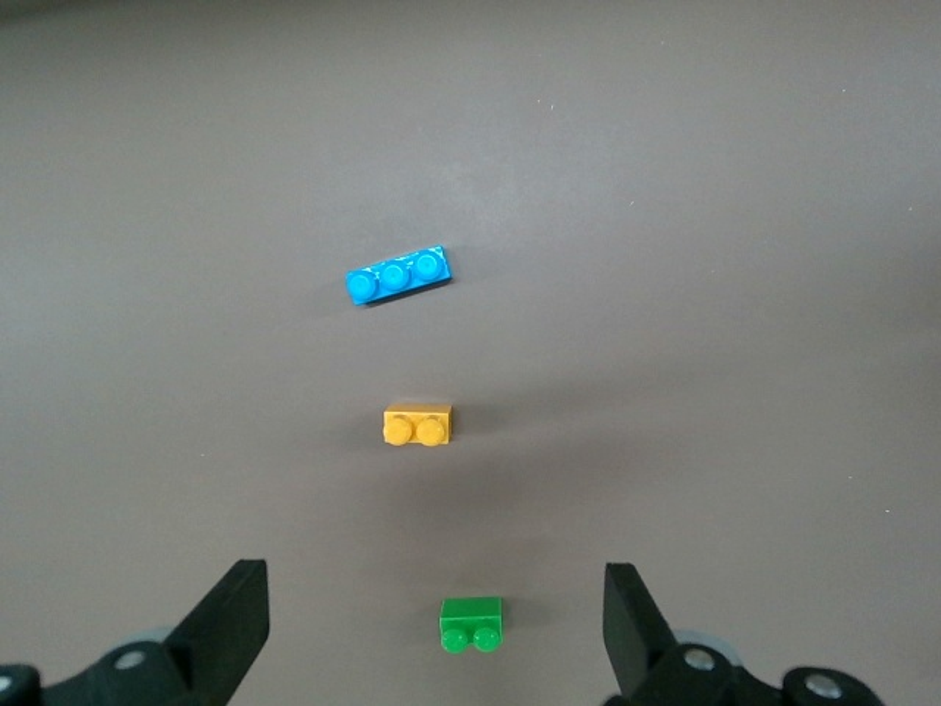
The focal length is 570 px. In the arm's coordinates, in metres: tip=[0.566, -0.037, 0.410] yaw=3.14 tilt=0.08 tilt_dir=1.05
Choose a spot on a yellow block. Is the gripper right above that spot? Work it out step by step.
Yellow block: pixel (406, 422)
Going straight down, the gripper lands at: (482, 354)
Error right in the image ≈ -0.072 m
Error up in the image ≈ -0.058 m
Image right, in the arm's axes = (cos(yaw), sin(yaw)) = (cos(3.14), sin(3.14)) = (-1.000, 0.002)
Image up, in the arm's axes = (-sin(yaw), cos(yaw)) = (-0.002, -1.000)
Move = error right × image right + error up × image up = -0.072 × (-1.000, 0.002) + (-0.058) × (-0.002, -1.000) = (0.072, 0.058) m
New position = tip + move = (0.566, -0.037) + (0.072, 0.058) = (0.638, 0.021) m
Length of the move = √(0.072² + 0.058²) = 0.092 m
Lined up (within 0.02 m)? 0.092 ≥ 0.02, so no
